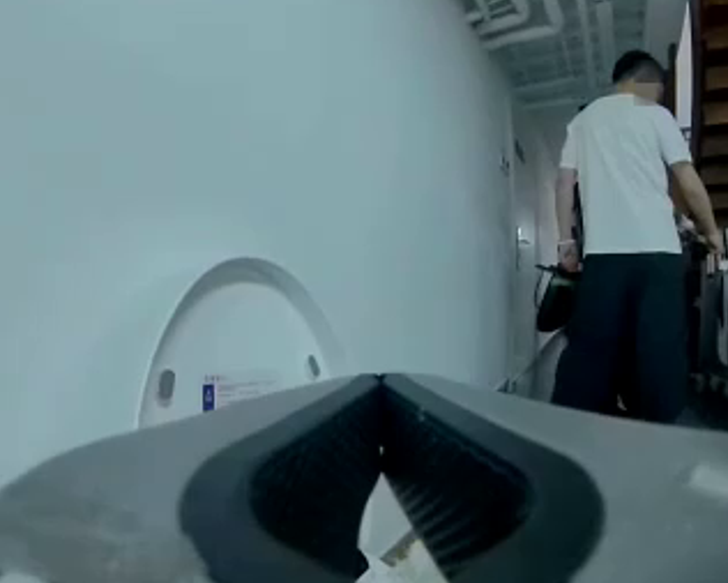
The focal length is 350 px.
* **closer: point (x=593, y=56) or point (x=383, y=144):** Point (x=383, y=144)
* **real distance point (x=496, y=10) to point (x=277, y=413):** 2.29 meters
* **point (x=436, y=332) / point (x=503, y=236) distance:** 1.11 meters
* **true distance point (x=346, y=240) to point (x=383, y=144):** 0.33 meters
* **distance camera to point (x=436, y=332):** 1.25 meters
* **more remote of point (x=277, y=413) and point (x=503, y=236):** Point (x=503, y=236)
* **sensor-to-point (x=496, y=10) distance:** 1.49 meters
